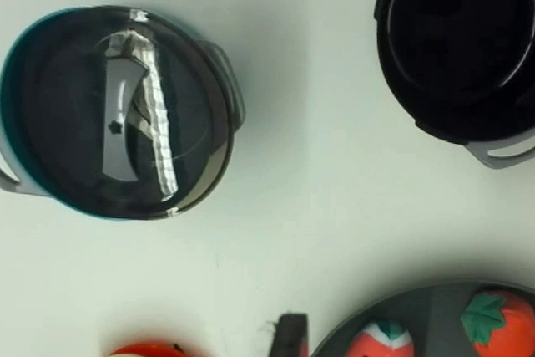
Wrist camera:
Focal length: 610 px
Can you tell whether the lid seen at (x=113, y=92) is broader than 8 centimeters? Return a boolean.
true
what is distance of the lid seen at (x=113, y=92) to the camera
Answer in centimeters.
Close to 30.6 centimeters.
